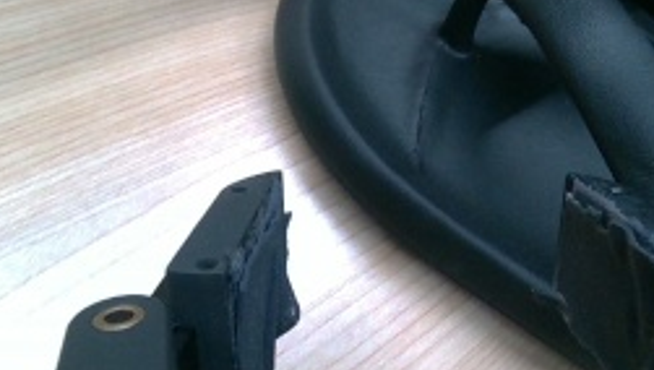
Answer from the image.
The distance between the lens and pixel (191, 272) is 0.071 m.
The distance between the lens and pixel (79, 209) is 0.158 m.
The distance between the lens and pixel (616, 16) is 0.144 m.
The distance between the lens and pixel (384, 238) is 0.172 m.
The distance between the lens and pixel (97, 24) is 0.185 m.
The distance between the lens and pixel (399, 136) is 0.171 m.
